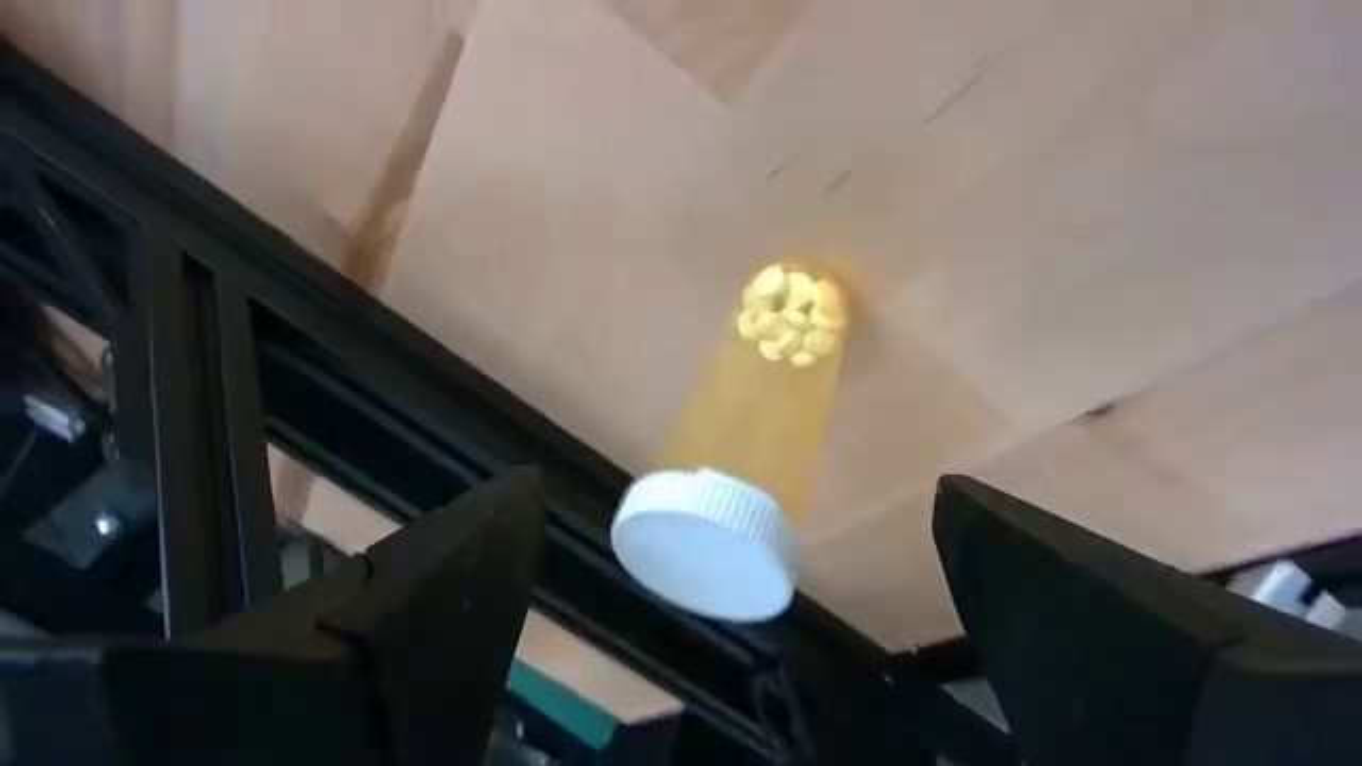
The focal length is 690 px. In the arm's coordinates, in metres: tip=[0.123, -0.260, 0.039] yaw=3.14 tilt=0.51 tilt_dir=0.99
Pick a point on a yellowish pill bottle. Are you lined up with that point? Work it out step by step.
Yellowish pill bottle: pixel (743, 426)
Going straight down, the gripper lands at: (749, 508)
Error right in the image ≈ -0.003 m
Error up in the image ≈ 0.010 m
Image right, in the arm's axes = (cos(yaw), sin(yaw)) = (cos(3.14), sin(3.14)) = (-1.000, 0.002)
Image up, in the arm's axes = (-sin(yaw), cos(yaw)) = (-0.002, -1.000)
Move = error right * image right + error up * image up = -0.003 * (-1.000, 0.002) + 0.010 * (-0.002, -1.000) = (0.003, -0.010) m
New position = tip + move = (0.123, -0.260) + (0.003, -0.010) = (0.126, -0.270) m
Length of the move = sqrt(0.003^2 + (-0.010)^2) = 0.010 m
Lined up (within 0.02 m)? 0.010 < 0.02, so yes
